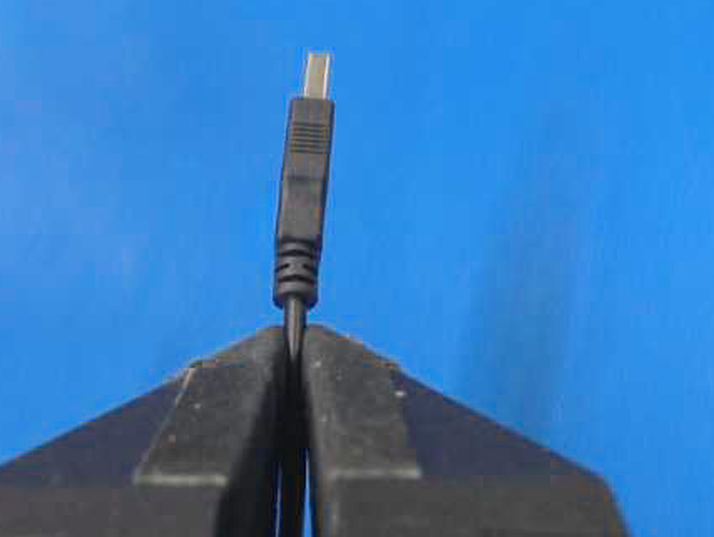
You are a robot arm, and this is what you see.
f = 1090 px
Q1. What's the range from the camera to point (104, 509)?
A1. 3.0 in

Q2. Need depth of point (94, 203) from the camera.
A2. 10.2 in

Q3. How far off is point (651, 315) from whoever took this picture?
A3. 9.4 in

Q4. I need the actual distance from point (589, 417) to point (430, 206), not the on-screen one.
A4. 2.4 in

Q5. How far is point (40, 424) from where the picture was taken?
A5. 9.1 in

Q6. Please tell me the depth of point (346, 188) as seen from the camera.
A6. 10.1 in

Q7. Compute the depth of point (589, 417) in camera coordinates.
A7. 9.0 in

